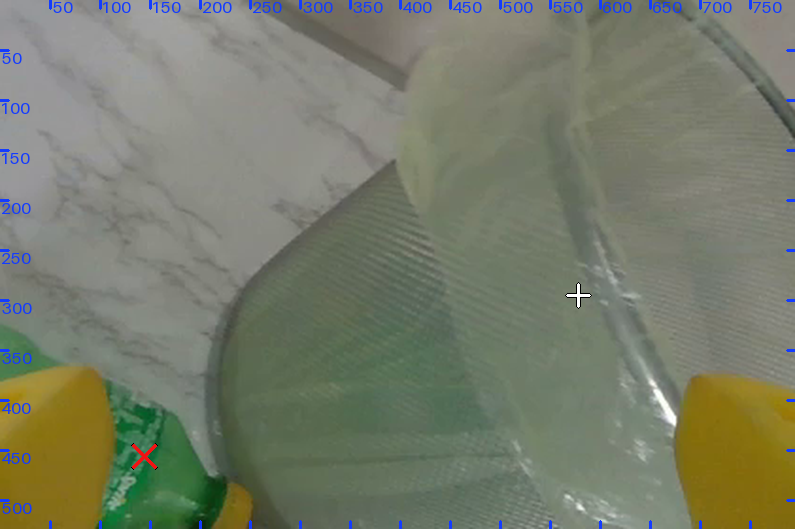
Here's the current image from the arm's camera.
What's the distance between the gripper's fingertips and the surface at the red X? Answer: 26.4 cm
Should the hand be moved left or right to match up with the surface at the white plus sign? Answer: right
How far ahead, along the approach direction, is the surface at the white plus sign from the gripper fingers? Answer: 10.0 cm
